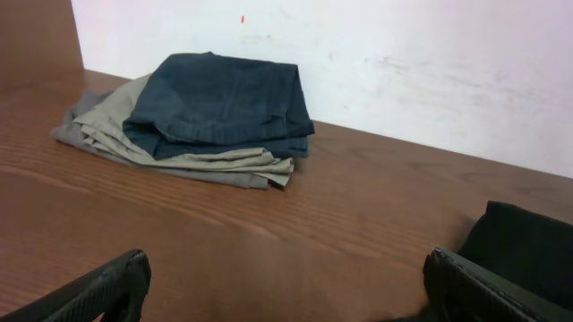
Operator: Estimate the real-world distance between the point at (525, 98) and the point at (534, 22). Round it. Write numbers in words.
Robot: Thirteen centimetres
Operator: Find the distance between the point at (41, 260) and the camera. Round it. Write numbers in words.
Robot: Twenty-five centimetres
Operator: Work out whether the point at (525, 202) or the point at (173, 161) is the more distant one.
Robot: The point at (525, 202)
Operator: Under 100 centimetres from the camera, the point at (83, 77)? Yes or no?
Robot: Yes
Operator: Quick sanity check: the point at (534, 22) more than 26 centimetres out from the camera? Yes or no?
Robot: Yes
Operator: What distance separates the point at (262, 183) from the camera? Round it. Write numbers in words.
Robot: Thirty-eight centimetres
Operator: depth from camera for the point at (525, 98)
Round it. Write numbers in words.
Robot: Fifty-three centimetres
